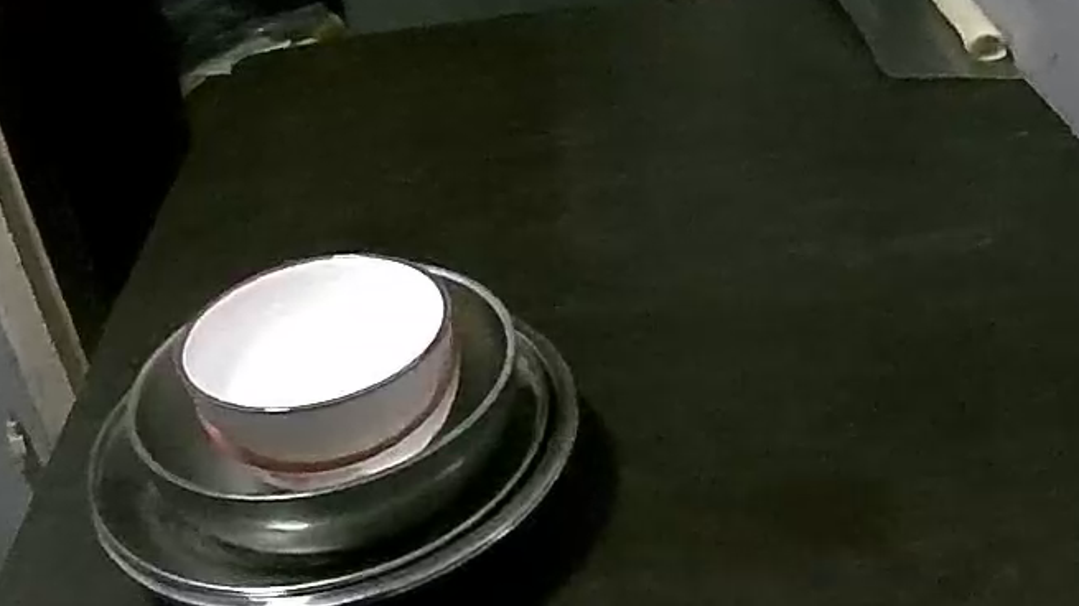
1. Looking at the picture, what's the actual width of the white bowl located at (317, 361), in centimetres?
8.3 centimetres
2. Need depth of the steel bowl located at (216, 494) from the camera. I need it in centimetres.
35.4 centimetres
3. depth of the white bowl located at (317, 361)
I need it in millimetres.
372 millimetres
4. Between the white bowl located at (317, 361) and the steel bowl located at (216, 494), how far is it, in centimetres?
5.2 centimetres
